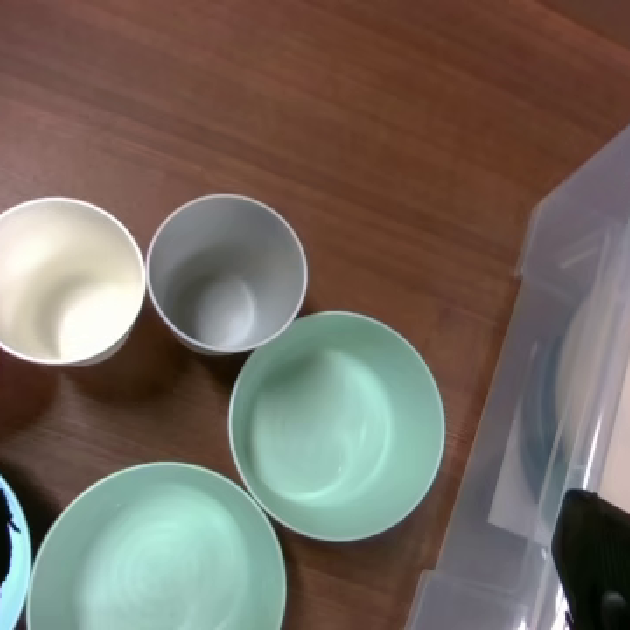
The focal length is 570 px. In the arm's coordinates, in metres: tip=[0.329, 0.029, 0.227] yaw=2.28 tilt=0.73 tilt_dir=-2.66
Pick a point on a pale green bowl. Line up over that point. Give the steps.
Pale green bowl: at (338, 413)
Spot straight below the gripper: (204, 480)
Gap right in the image: about 0.081 m
Gap up in the image: about 0.038 m
Image right, in the arm's axes = (cos(yaw), sin(yaw)) = (cos(2.28), sin(2.28)) = (-0.651, 0.759)
Image up, in the arm's axes = (-sin(yaw), cos(yaw)) = (-0.759, -0.651)
Move = gap right * image right + gap up * image up = 0.081 * (-0.651, 0.759) + 0.038 * (-0.759, -0.651) = (-0.082, 0.037) m
Goal = tip + move = (0.329, 0.029) + (-0.082, 0.037) = (0.247, 0.066) m
Distance to move = sqrt((-0.082)^2 + 0.037^2) = 0.090 m
Lined up before the move (within 0.02 m)? 0.090 >= 0.02, so no
